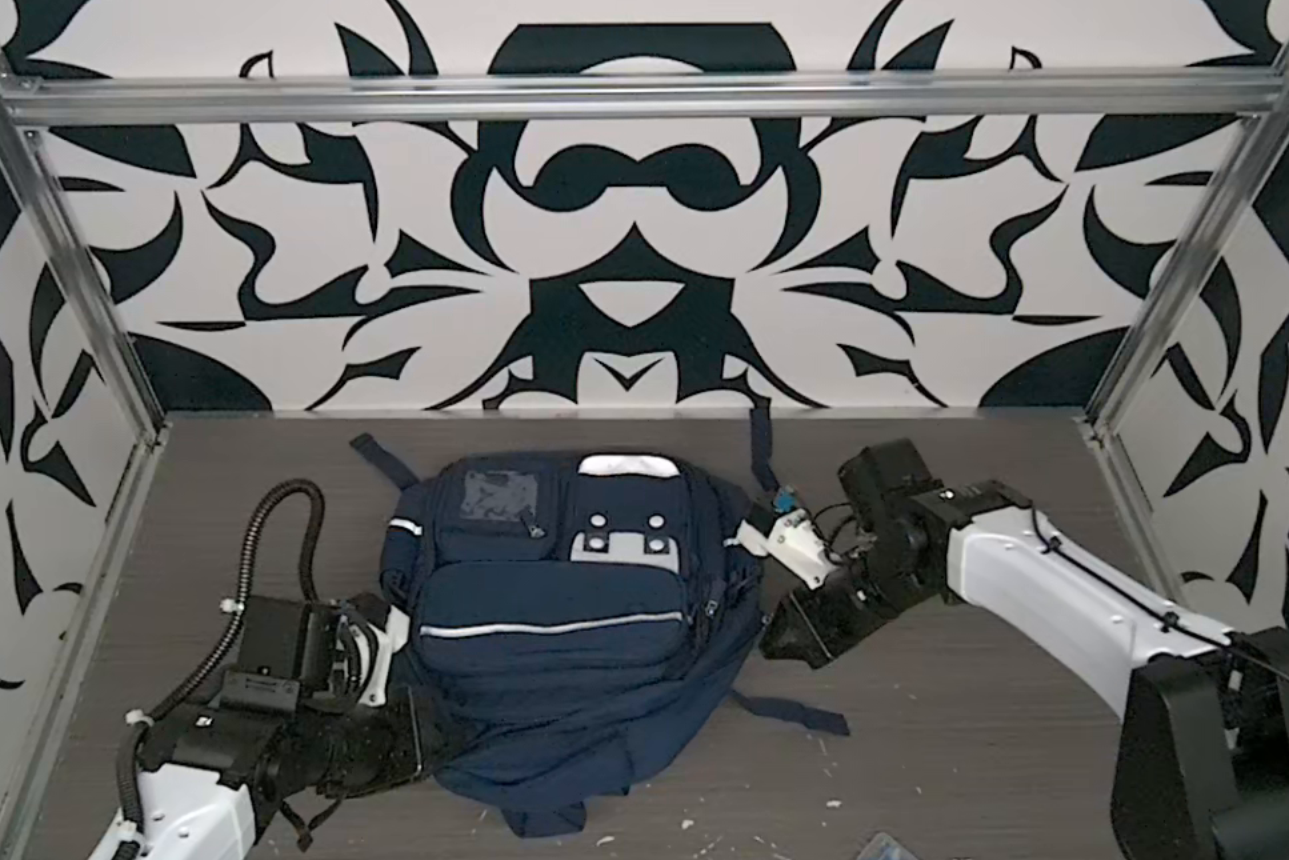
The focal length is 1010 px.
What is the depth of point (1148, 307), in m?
1.159
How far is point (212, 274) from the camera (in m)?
1.134
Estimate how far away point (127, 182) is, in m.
1.044
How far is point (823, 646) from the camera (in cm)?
81.4
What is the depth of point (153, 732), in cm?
58.4
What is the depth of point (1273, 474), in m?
0.990
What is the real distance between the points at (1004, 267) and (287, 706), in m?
0.922
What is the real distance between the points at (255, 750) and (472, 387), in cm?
74.6
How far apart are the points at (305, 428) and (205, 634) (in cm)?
65.2
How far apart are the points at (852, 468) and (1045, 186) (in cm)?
48.3
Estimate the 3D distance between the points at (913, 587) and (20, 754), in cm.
87.1
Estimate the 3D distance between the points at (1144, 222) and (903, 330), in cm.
26.9
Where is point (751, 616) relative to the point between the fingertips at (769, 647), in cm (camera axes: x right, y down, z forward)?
-2.0, -3.0, -2.1
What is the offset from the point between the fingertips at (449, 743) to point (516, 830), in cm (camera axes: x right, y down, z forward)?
5.4, 7.1, 0.1
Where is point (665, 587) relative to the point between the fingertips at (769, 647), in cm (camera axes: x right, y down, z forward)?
-9.3, -5.3, 3.1
